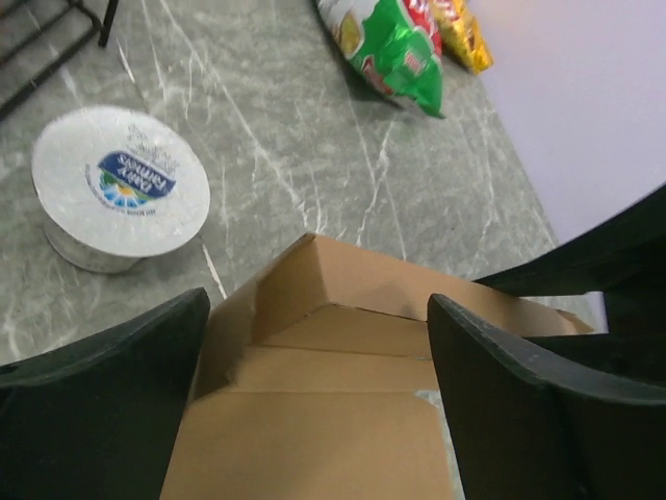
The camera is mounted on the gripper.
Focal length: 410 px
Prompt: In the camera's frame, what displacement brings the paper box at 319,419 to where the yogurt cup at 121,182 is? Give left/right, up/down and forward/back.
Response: 86 mm to the left, 145 mm up and 95 mm back

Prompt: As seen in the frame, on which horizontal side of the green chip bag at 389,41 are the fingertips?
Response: left

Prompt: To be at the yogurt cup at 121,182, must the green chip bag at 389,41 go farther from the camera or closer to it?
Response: closer

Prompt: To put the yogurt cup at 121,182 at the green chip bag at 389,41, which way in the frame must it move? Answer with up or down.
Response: up

